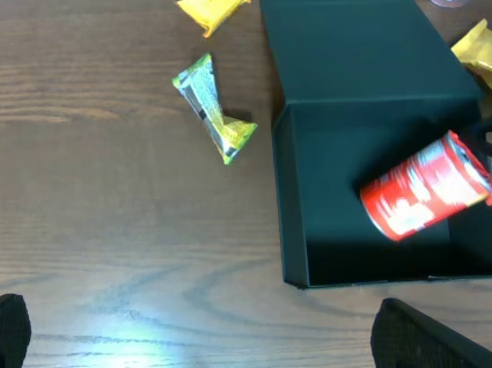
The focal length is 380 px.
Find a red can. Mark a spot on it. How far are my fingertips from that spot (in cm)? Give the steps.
Where the fingertips would meet: at (194, 316), depth ≈ 9.5 cm
Red can: at (439, 183), depth ≈ 33.9 cm
Ahead = object depth − fingertip depth = 33.9 − 9.5 = 24.4 cm
Right of the fingertips ≈ 21.9 cm
Down from the fingertips ≈ -3.4 cm
Straight-line distance = √(ahead² + right² + down²) = √(24.4² + 21.9² + (-3.4)²) = 33.0 cm
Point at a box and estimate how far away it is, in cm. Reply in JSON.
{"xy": [382, 90], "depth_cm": 37.8}
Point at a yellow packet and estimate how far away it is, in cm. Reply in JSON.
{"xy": [210, 5], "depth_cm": 45.5}
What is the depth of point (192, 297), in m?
0.420
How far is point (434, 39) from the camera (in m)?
0.432
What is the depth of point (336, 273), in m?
0.422
